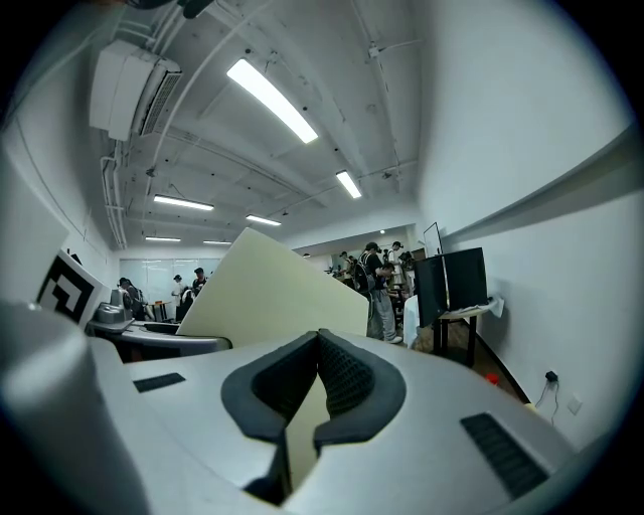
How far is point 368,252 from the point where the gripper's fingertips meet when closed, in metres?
2.285

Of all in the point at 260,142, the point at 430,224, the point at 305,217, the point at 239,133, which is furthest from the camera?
the point at 305,217

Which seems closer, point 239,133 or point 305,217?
point 239,133

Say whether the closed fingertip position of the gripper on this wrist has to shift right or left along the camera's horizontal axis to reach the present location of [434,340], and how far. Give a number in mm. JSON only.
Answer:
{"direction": "right", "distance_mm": 1161}

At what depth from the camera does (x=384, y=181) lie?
360.2 centimetres

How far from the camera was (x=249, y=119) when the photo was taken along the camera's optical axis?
1.644m

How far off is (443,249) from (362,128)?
100.58 inches

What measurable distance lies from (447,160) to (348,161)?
6.325 ft

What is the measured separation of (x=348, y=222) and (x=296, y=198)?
1.812 meters

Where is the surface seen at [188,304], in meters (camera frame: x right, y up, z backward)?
(-2.571, -0.999, -2.362)

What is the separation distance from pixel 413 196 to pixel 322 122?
10.996ft

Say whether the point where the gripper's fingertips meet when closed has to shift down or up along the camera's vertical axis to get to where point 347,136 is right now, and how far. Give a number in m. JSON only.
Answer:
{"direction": "up", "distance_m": 2.009}

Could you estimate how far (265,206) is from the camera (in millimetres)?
4746

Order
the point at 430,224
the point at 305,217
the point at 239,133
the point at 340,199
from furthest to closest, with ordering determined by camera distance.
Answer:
the point at 305,217
the point at 340,199
the point at 430,224
the point at 239,133

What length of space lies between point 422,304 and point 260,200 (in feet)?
15.333

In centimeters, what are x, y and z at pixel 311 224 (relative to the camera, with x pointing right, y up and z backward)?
(-29.4, 102.8, -536.0)

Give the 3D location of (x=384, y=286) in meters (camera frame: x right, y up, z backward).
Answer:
(0.959, -0.481, -2.108)

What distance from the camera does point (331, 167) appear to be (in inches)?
122.46

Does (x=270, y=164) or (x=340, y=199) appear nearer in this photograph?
(x=270, y=164)

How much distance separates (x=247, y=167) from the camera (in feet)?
8.450

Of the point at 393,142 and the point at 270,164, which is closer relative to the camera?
the point at 393,142

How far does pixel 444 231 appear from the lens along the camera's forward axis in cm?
212.6

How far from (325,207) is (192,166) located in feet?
13.023

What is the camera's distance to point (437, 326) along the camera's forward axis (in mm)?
1180

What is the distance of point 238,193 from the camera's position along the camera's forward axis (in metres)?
3.734

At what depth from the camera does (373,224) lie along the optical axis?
173.43 inches

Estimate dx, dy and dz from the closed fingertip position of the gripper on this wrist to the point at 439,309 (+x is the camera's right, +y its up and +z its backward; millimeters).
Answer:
(926, -376, -848)
